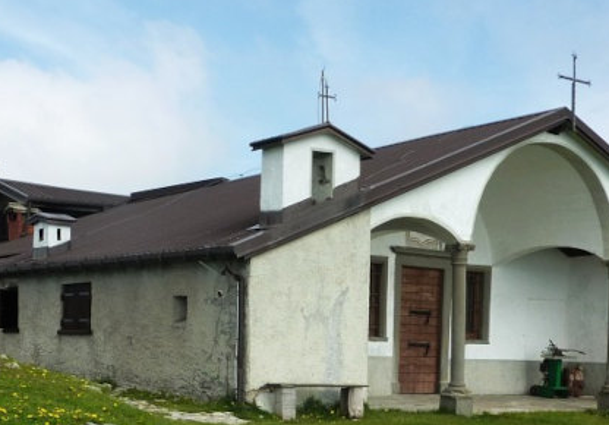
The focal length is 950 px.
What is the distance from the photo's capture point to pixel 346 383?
16680 millimetres

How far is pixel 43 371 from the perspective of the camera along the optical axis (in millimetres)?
15426

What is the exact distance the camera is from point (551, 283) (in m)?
24.1

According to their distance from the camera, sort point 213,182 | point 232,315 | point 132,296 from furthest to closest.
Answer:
1. point 213,182
2. point 132,296
3. point 232,315

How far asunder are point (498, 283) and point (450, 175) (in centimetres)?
572

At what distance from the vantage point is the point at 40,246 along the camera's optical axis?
23549 mm

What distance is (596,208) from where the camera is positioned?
21.2 meters

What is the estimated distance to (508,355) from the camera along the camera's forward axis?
916 inches

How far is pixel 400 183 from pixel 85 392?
6.87 meters

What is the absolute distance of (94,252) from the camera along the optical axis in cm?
2139

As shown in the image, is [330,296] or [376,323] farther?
[376,323]

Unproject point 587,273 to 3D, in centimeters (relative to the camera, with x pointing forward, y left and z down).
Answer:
(2414, -731, 156)

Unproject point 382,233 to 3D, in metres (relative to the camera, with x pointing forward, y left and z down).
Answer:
(21.02, -1.74, 0.47)

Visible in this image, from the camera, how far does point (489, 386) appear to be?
22.9 metres

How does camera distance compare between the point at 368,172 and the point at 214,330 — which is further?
the point at 368,172

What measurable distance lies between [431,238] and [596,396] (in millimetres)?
5665

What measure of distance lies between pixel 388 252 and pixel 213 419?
7861 millimetres

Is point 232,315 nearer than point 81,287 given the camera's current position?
Yes

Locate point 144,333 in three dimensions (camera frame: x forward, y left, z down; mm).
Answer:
(18643, 3117, 2360)

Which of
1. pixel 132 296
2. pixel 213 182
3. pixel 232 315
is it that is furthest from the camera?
pixel 213 182

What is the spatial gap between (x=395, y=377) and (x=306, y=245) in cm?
602

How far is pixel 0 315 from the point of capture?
79.6ft

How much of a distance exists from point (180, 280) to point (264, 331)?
8.02 ft
